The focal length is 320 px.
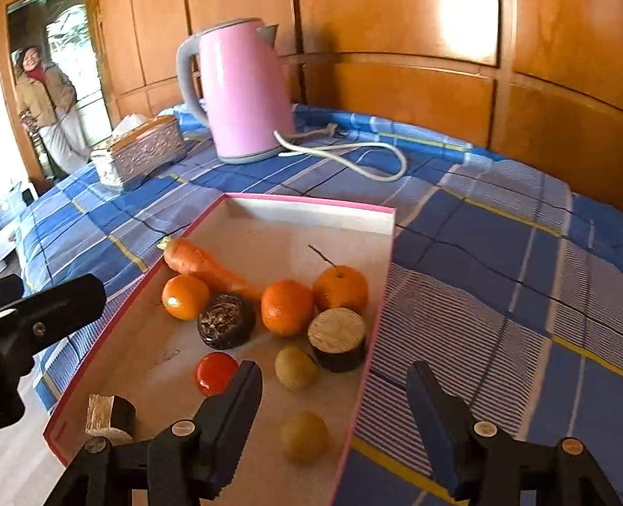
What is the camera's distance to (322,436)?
0.472 ft

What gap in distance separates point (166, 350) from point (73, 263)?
0.259 metres

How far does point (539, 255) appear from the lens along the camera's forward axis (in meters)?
0.271

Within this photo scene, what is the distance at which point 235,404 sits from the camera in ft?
0.283

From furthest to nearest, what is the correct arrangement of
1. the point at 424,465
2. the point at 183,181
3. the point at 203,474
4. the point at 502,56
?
the point at 183,181 > the point at 502,56 > the point at 424,465 > the point at 203,474

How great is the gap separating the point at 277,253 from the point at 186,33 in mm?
819

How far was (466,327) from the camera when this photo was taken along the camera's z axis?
214 mm

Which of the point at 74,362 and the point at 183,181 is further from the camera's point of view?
the point at 183,181

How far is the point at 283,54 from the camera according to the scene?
1.894ft

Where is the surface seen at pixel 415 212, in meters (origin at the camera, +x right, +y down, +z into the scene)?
(0.115, -0.046, 0.337)

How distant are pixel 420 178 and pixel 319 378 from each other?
306 millimetres

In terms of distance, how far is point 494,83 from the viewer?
1.232 feet

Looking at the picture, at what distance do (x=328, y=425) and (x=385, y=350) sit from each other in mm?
68

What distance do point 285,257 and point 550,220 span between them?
12.49 inches

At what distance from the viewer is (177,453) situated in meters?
0.062

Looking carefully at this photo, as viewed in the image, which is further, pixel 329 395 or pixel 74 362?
pixel 74 362

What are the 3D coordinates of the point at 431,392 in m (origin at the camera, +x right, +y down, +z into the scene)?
(0.037, 0.043, 0.086)

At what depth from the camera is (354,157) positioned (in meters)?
0.470

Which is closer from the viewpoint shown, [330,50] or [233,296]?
[233,296]

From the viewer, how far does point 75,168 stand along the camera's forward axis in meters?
1.897

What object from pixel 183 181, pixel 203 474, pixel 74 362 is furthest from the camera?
pixel 183 181

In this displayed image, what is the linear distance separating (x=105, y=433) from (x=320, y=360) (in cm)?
15.0

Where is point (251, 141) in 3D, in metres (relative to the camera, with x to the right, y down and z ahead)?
(-0.099, -0.181, 0.485)
